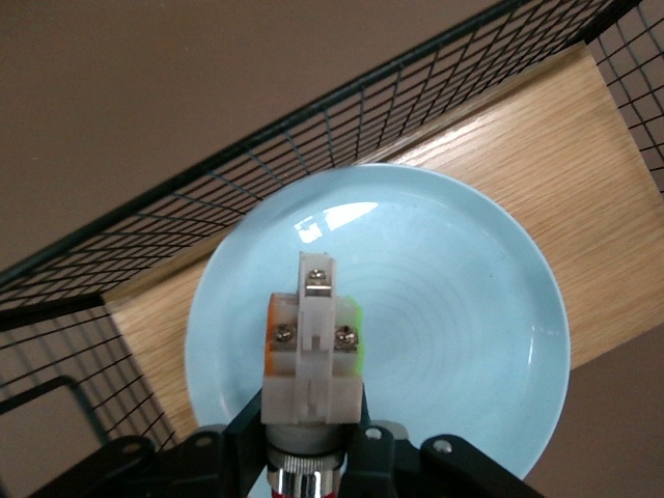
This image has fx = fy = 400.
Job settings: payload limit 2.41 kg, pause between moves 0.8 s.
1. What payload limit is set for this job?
The payload limit is 2.41 kg.
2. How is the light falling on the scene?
The light is fairly dim and soft, with a few bright reflections on shiny surfaces.
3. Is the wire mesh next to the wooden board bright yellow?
No, the wire mesh is dark, close to black.
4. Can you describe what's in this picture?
A gripper with a pale plastic piece at its centre is held over a light blue plate, which sits on a wooden board beside black wire mesh against a brown background.
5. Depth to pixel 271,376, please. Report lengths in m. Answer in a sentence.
The camera sees pixel 271,376 at a depth of 0.118 m.
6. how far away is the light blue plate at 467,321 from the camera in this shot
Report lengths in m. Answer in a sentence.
The camera is separated from the light blue plate at 467,321 by 0.211 m.
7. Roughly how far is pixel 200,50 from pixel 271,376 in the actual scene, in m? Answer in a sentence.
The distance separating pixel 200,50 and pixel 271,376 is roughly 0.350 m.
